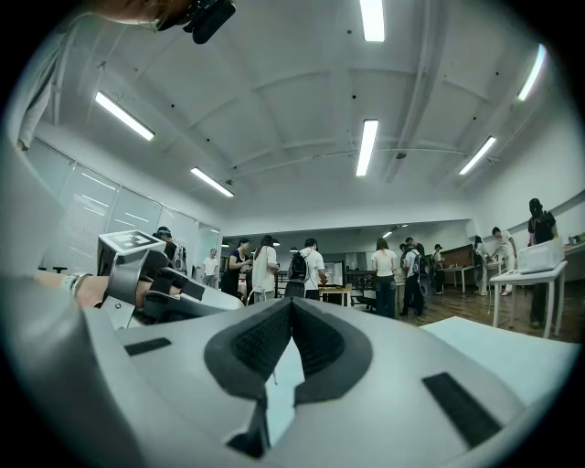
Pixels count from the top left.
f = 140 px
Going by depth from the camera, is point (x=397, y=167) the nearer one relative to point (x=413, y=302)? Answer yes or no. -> no
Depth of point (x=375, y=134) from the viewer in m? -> The camera is 1.45 m from point (x=375, y=134).
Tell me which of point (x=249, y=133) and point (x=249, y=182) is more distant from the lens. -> Point (x=249, y=182) is the farther one.
